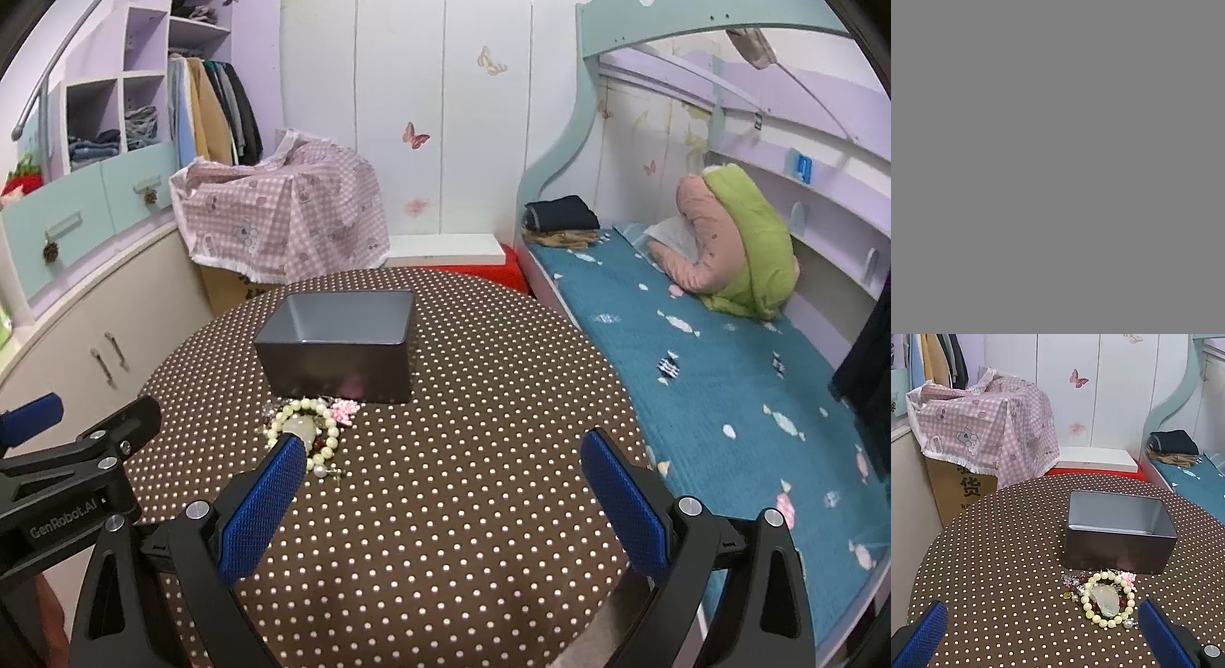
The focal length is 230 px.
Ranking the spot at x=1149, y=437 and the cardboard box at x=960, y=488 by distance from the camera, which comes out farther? the spot at x=1149, y=437
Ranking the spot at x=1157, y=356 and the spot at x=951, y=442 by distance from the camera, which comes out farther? the spot at x=1157, y=356
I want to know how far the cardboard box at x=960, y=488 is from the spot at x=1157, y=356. 155 cm
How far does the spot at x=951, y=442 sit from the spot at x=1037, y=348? 95 cm
